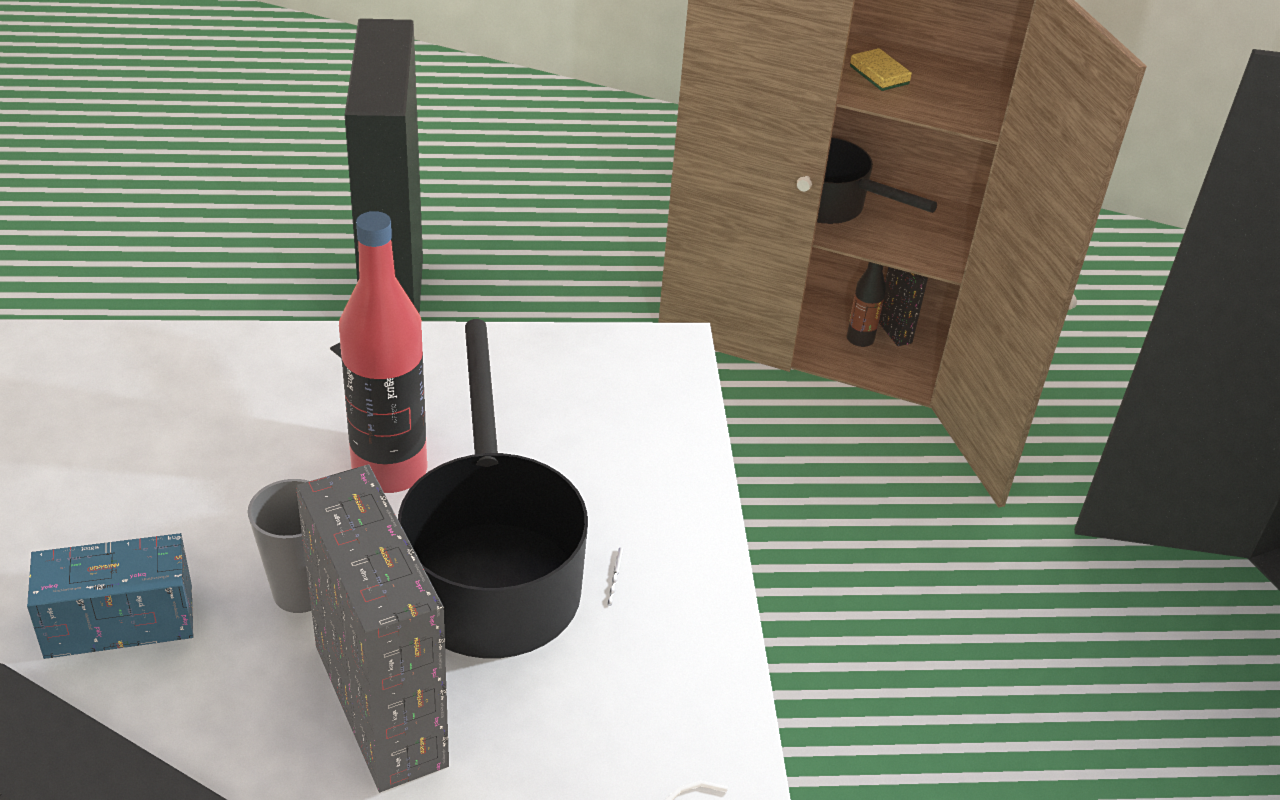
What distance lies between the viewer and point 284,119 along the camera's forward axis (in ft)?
12.06

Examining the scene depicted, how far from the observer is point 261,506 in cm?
132.8

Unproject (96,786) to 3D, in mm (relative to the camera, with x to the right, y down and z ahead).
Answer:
(-438, 311, 1204)

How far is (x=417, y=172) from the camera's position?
3049 mm

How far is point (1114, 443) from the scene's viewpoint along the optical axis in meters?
2.62

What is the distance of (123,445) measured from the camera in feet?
4.96

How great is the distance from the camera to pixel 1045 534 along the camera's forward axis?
2.77 m

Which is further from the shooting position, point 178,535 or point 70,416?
point 70,416

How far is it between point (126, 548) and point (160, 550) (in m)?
0.03

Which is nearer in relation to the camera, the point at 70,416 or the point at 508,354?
the point at 70,416

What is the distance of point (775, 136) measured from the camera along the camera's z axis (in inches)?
107.95

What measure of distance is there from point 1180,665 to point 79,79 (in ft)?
9.54

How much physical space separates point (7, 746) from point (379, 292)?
490mm

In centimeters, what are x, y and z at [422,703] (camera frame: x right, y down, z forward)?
(-17.2, 23.9, 118.0)

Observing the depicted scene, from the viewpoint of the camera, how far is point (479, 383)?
57.14 inches

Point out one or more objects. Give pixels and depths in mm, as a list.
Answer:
- pot [497,535]: 1448 mm
- bottle [383,365]: 1376 mm

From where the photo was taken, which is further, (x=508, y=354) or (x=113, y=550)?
(x=508, y=354)

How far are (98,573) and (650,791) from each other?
1.675ft
